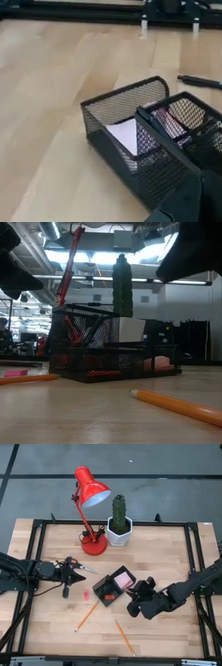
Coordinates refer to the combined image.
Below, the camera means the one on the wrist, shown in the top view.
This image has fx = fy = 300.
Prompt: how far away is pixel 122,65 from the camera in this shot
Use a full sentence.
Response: The depth of pixel 122,65 is 50.9 cm.

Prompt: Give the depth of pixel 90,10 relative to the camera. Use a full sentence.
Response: Pixel 90,10 sits 70.7 cm from the camera.

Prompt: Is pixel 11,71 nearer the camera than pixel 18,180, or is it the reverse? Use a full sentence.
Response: Between pixel 11,71 and pixel 18,180, the one that comes first in depth is pixel 18,180.

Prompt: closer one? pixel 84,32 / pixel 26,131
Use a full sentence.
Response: For pixel 84,32 versus pixel 26,131, closer to the camera is pixel 26,131.

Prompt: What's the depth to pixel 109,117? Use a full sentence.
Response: Pixel 109,117 has a depth from the camera of 35.5 cm.

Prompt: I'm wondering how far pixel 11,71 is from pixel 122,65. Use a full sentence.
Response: Between pixel 122,65 and pixel 11,71, the distance is 17.5 cm.

